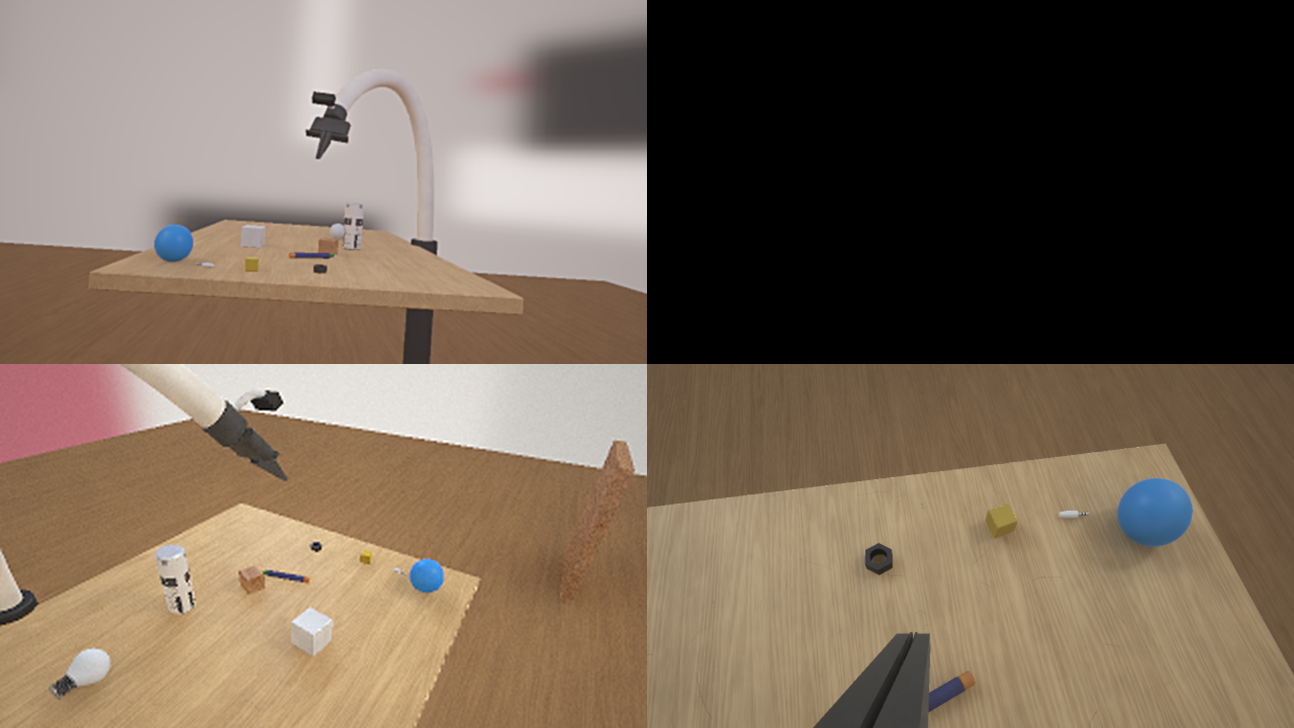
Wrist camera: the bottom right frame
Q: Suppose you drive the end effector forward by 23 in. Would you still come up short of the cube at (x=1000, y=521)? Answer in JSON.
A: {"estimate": false}
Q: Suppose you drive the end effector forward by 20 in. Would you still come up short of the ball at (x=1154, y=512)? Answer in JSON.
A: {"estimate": false}
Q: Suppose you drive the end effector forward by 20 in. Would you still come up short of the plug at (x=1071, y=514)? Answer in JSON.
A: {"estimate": false}
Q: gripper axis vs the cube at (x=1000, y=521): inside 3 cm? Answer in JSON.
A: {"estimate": false}
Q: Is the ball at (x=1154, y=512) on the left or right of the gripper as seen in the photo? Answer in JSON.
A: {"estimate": "right"}
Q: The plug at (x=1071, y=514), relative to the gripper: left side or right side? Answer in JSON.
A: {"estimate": "right"}
